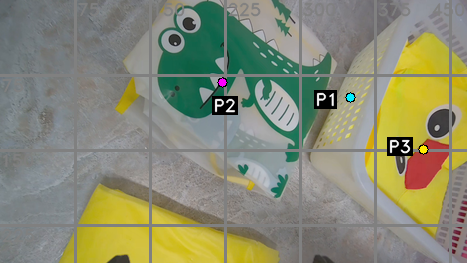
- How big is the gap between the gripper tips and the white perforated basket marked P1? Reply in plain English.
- 25.4 centimetres from the fingertips.
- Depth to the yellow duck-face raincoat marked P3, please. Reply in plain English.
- 31.5 centimetres.
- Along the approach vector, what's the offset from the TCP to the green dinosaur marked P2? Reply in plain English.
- The green dinosaur marked P2: 15.1 centimetres.
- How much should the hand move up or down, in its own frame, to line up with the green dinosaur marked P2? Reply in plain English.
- Should be 5.2 centimetres up.
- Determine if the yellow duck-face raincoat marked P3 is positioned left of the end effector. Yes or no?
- No.
